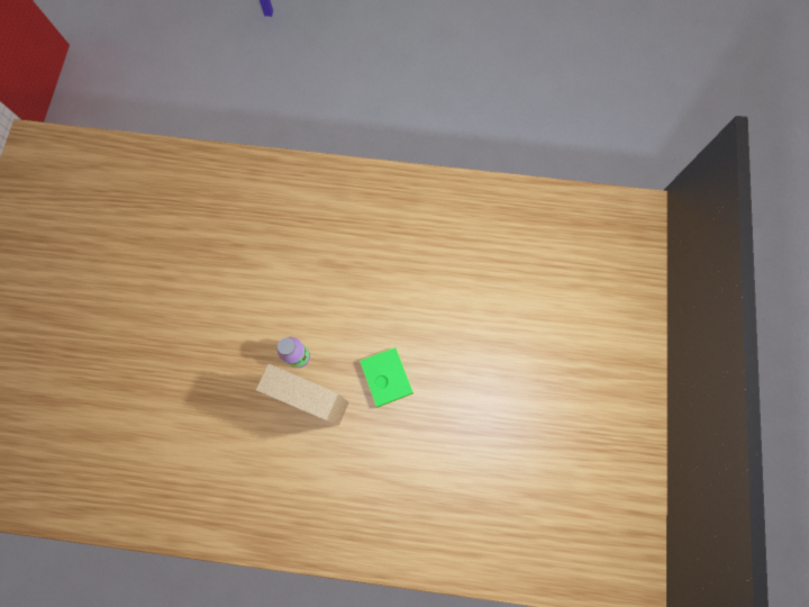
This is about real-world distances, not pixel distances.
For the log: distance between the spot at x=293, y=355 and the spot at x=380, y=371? 16.5 cm
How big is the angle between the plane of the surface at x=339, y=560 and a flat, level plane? 0 degrees
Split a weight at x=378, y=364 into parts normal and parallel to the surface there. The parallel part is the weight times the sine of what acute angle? 0 degrees
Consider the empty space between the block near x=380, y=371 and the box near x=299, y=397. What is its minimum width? 4.7 cm
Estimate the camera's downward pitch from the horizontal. 75 degrees
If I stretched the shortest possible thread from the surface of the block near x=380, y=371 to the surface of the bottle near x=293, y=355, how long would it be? 10.1 cm
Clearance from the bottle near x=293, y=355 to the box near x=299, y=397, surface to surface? 2.0 cm
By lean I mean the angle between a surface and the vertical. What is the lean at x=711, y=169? 0 degrees
